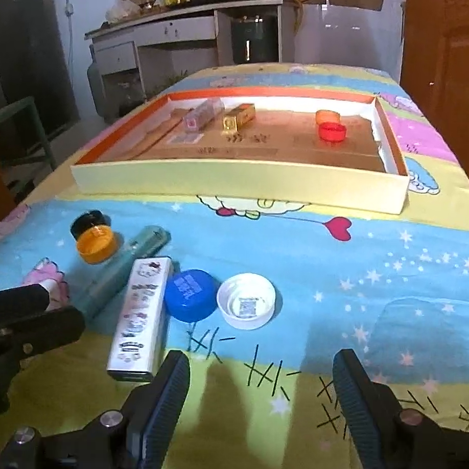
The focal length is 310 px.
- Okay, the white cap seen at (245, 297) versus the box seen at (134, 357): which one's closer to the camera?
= box
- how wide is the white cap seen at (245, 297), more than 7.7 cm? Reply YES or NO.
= NO.
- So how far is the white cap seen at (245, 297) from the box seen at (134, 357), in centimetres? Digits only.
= 6.7
